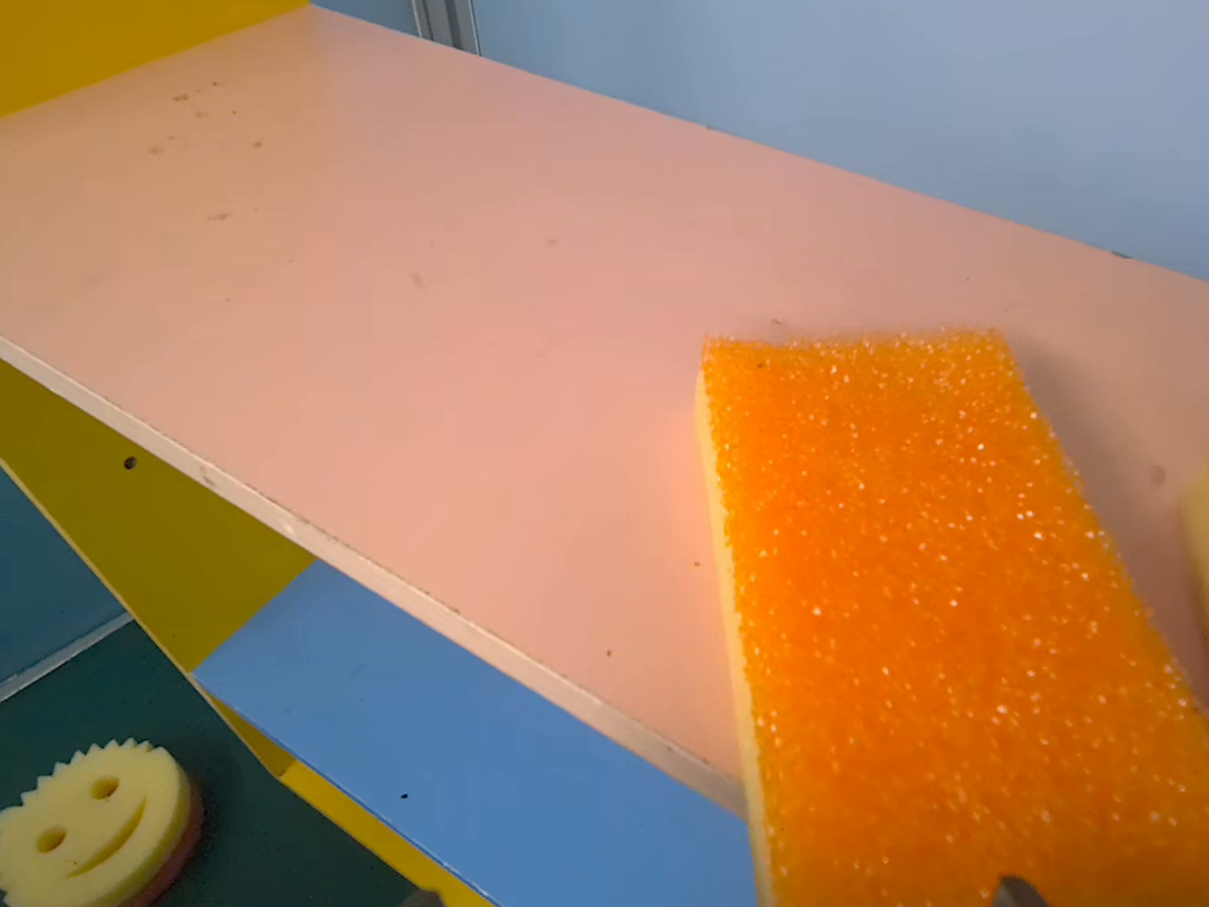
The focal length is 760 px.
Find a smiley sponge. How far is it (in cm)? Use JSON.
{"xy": [92, 844], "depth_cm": 46.7}
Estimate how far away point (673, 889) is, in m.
0.360
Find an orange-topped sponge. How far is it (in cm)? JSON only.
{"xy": [979, 731], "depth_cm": 11.6}
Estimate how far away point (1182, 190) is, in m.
0.319
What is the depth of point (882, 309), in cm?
21.3
